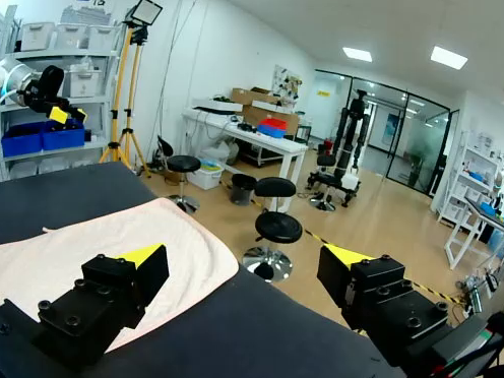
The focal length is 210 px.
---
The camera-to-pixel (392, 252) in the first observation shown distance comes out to 1.76 metres.
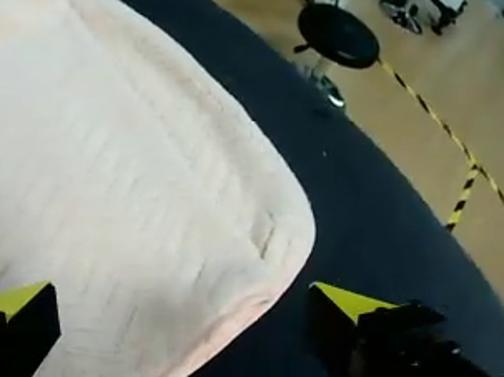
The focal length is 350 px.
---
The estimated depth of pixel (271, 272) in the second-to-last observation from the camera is 1.37 metres.
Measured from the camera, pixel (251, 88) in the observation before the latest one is 3.01 metres away.
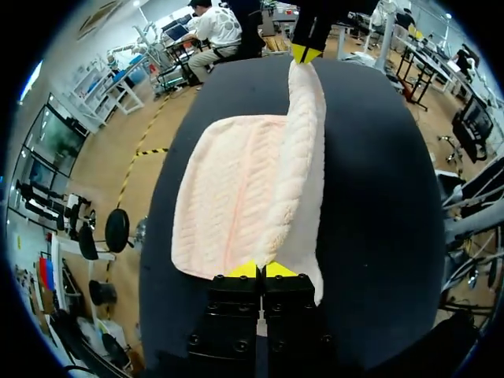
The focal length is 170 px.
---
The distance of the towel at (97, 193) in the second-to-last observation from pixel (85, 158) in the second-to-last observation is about 0.03 metres.
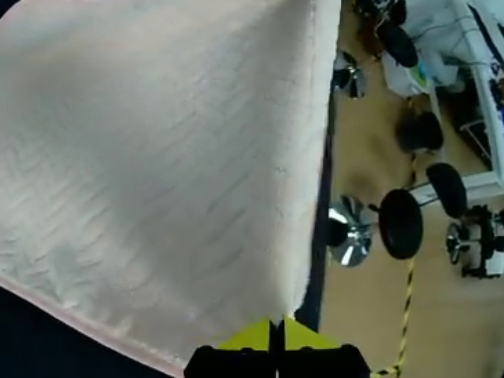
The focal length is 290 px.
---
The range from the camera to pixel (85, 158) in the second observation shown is 0.22 metres.
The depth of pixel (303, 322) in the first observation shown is 0.34 metres.
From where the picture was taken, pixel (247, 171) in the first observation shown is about 2.90 metres away.
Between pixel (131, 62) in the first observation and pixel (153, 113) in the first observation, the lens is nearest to pixel (131, 62) in the first observation.
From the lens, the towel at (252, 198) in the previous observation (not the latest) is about 0.28 metres away.
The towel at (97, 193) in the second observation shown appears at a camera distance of 0.21 metres.
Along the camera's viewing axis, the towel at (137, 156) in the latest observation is 0.21 metres out.
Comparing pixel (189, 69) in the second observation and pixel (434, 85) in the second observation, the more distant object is pixel (434, 85) in the second observation.
